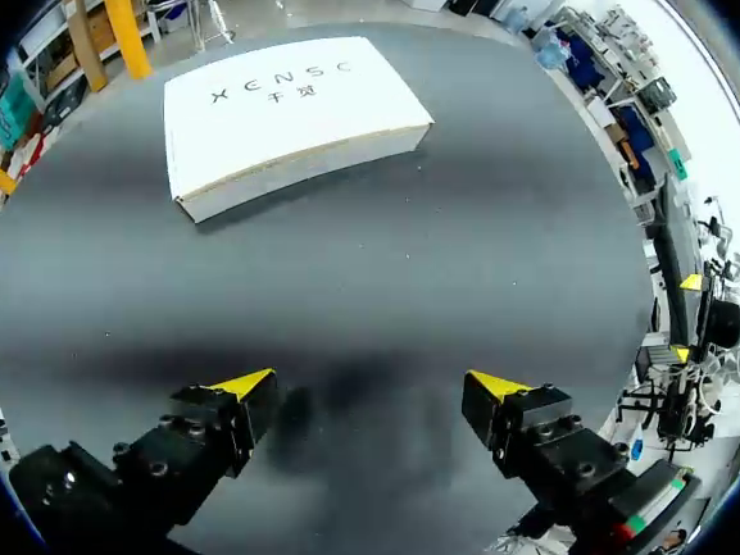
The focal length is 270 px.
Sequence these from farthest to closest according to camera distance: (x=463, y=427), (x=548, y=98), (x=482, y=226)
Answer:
1. (x=548, y=98)
2. (x=482, y=226)
3. (x=463, y=427)

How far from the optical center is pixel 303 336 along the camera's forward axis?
0.17 metres

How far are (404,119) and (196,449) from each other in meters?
0.21

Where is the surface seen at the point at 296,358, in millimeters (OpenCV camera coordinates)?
(-48, 54, 170)

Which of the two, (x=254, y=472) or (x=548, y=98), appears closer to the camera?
(x=254, y=472)

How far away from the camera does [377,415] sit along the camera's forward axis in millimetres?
174

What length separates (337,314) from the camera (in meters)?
0.18

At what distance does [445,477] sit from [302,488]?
0.383 ft

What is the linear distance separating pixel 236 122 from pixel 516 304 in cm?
26.8

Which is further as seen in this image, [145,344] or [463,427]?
[463,427]

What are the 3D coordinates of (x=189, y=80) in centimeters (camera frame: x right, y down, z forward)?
(-15.1, -16.5, 14.1)

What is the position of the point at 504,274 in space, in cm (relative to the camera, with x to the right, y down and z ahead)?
(12.1, -0.2, 22.2)

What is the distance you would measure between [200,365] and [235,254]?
8.2 centimetres

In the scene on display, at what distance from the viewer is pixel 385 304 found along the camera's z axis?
191 mm

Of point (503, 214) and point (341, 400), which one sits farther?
point (503, 214)

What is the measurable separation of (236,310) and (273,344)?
0.03m

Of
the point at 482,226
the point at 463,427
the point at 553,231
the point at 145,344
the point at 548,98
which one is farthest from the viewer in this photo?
the point at 548,98

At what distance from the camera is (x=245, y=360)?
16.1cm

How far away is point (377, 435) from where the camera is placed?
17.1cm

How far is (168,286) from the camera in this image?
0.508 feet

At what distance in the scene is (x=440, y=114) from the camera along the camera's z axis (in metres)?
0.24

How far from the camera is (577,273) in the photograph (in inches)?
10.04

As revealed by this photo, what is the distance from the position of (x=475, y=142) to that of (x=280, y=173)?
0.20 meters
